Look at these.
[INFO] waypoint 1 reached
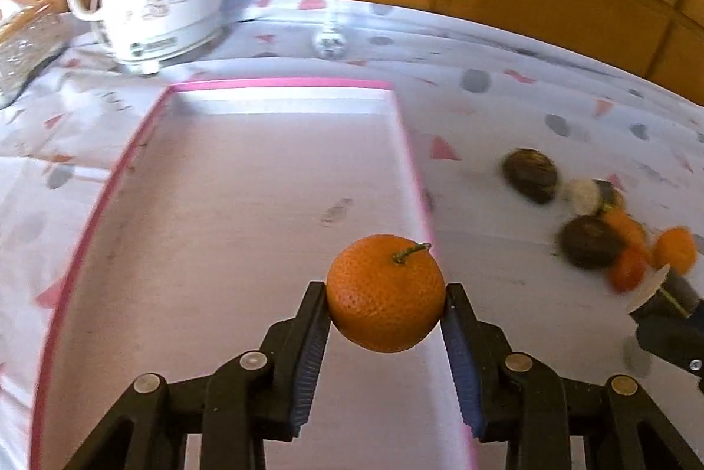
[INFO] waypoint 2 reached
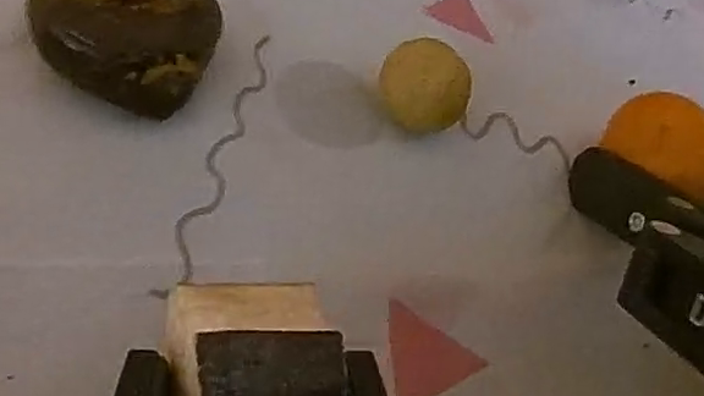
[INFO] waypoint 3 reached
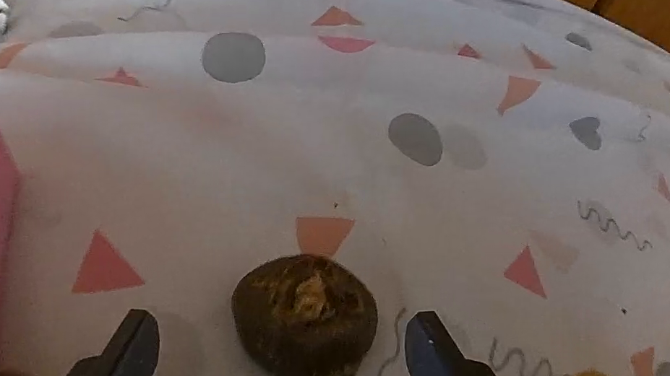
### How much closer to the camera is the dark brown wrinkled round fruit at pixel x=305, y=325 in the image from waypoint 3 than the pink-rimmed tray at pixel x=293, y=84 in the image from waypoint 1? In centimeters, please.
14.1 cm

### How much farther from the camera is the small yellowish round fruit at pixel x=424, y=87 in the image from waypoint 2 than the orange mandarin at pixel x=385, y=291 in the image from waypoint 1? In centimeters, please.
8.3 cm

